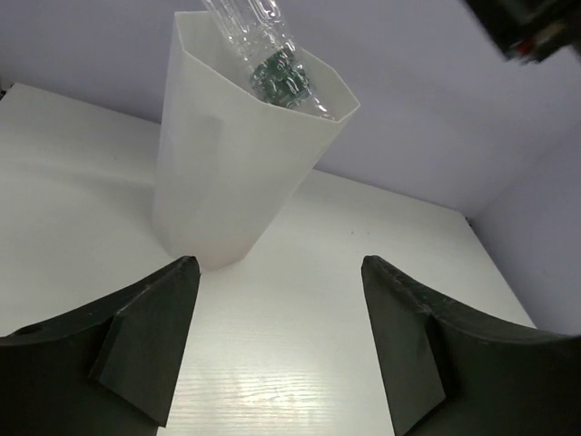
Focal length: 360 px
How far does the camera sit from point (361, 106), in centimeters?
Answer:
The camera is 75.4 centimeters from point (361, 106).
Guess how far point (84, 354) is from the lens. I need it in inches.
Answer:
2.7 inches or so.
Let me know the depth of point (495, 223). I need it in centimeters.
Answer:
Its depth is about 100.5 centimeters.
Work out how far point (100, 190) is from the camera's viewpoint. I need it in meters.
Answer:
0.528 meters or so.
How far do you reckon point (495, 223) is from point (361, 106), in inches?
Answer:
Estimated: 21.9 inches.
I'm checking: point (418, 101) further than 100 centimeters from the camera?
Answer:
no
